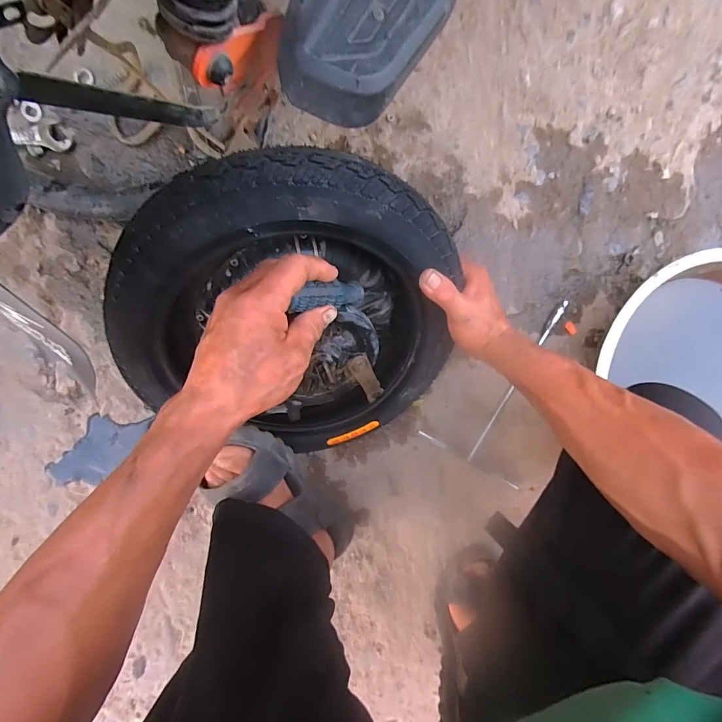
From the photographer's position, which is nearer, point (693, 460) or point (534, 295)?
point (693, 460)

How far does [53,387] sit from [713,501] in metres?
0.705

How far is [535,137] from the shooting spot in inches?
22.84

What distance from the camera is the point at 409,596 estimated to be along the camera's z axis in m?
0.623

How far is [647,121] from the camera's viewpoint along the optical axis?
23.91 inches

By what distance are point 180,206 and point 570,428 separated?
0.365 meters

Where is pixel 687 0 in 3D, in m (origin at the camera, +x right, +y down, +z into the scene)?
(0.498, -0.550, 0.595)

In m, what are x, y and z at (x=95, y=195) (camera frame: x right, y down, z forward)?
(-0.327, -0.203, 0.479)

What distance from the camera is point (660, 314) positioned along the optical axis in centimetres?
77.5

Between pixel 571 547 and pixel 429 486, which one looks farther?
pixel 429 486

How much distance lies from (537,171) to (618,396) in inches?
16.24

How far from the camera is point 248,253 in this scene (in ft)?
1.169

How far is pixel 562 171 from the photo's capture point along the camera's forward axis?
59.2cm

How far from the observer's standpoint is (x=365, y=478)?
0.596 m

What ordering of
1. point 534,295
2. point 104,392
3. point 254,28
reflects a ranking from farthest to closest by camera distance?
point 534,295 > point 104,392 > point 254,28

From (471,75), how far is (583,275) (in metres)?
0.336

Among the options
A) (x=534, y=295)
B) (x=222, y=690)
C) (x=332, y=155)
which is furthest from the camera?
(x=534, y=295)

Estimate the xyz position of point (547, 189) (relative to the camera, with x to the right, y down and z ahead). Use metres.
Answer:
(0.285, -0.262, 0.594)

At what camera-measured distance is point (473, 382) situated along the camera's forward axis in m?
0.604

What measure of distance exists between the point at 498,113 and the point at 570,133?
123 mm

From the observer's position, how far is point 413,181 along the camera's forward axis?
0.562 metres

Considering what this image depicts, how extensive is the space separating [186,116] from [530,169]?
50.9 centimetres
